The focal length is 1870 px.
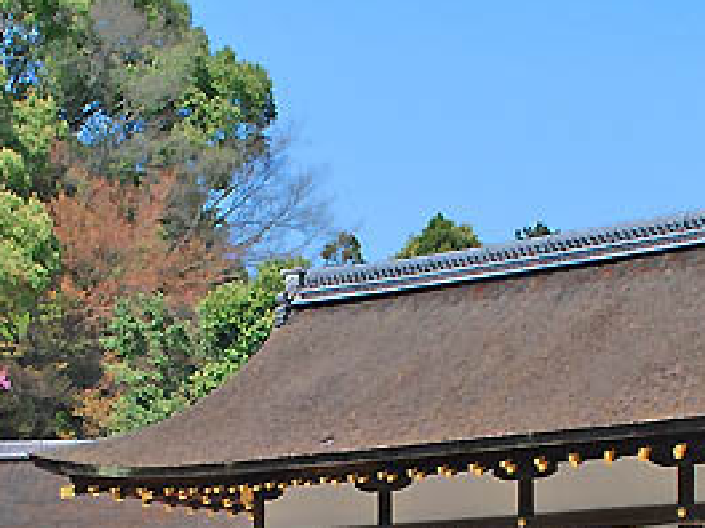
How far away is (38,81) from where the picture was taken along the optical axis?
180 ft

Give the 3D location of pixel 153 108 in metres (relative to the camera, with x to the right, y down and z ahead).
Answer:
(-5.81, -4.54, 55.15)

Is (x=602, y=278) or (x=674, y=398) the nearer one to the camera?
(x=674, y=398)

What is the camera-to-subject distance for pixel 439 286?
81.7 ft

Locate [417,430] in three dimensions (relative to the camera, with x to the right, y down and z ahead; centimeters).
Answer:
(71, 180, 2014)

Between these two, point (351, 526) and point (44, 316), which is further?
point (44, 316)

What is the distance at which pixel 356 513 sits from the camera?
22499 mm

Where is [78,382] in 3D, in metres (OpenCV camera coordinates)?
(-7.29, 3.17, 49.76)

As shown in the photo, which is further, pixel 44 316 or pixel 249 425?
pixel 44 316

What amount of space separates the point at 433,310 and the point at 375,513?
331cm

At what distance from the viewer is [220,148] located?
55425 millimetres

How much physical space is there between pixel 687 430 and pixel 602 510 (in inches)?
117

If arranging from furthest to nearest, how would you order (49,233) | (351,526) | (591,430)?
(49,233) > (351,526) > (591,430)

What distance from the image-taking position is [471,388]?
21.1m

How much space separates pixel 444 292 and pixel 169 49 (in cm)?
3255

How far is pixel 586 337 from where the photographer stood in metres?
21.4

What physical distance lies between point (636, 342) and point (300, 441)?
3.94m

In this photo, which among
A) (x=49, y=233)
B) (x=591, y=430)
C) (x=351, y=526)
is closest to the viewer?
(x=591, y=430)

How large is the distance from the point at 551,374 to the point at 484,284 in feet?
13.1

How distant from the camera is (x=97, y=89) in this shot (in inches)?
2176

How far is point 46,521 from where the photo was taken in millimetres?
34897

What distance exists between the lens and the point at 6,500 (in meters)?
35.8

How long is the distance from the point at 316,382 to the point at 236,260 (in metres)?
31.9
